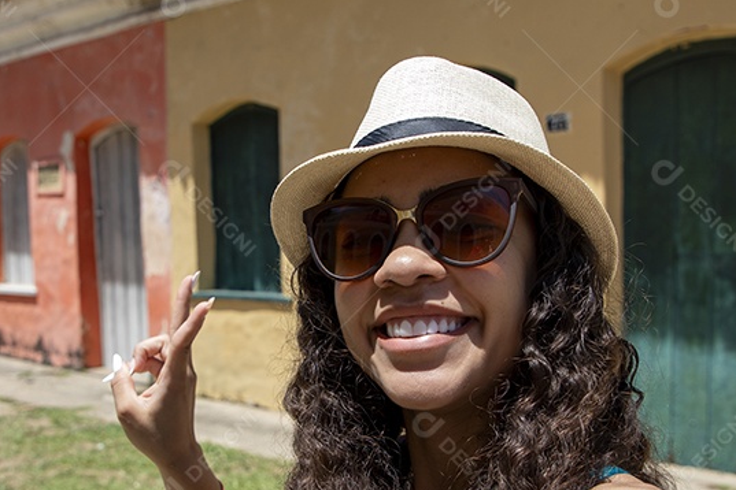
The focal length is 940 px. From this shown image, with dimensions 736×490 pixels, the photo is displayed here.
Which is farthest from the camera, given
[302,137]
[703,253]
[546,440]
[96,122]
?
[96,122]

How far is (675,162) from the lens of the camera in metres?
6.11

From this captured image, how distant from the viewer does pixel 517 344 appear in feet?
4.44

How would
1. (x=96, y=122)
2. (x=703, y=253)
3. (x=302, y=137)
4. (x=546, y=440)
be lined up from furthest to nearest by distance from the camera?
1. (x=96, y=122)
2. (x=302, y=137)
3. (x=703, y=253)
4. (x=546, y=440)

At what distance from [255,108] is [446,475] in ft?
24.6

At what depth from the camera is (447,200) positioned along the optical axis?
131cm

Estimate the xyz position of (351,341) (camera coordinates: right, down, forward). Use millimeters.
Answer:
(-26, 149, 1432)

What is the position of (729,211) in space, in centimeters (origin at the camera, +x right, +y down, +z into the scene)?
(222, -20, 591)

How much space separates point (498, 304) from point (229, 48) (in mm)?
7723

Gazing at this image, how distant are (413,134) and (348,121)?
250 inches

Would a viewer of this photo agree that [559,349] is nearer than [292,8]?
Yes

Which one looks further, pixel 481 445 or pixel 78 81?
pixel 78 81

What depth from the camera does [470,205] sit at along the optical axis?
1301 millimetres

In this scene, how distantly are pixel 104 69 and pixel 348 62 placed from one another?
3.60 meters

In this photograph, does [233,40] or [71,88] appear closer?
[233,40]

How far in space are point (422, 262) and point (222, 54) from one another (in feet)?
25.5

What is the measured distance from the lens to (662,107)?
6154 mm

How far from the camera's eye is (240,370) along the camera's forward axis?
8.52 metres

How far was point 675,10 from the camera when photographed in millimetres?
5842

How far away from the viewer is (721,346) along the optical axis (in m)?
5.94

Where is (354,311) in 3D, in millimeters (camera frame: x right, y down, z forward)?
(-21, 101, 1412)

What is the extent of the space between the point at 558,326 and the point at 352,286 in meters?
0.31

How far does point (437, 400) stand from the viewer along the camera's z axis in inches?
50.7
